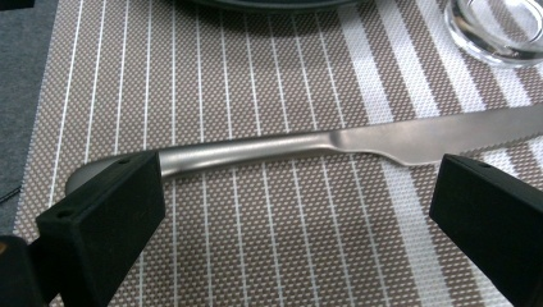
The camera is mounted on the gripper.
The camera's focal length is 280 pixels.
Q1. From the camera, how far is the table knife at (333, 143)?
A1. 11.7 cm

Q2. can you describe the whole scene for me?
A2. a silver table knife lies across a brown and white striped woven placemat, with its blade pointing right. the edge of a dark round item shows at the top, and part of a clear round dish or glass is in the top right corner. two black gripper fingers reach in from the lower left and right.

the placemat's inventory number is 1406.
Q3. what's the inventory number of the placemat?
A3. the placemat's inventory number is 1406.

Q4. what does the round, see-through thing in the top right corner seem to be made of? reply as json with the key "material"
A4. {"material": "glass"}

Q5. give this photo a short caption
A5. table knife on a striped placemat

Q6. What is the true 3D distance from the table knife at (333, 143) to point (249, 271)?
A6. 6.1 cm

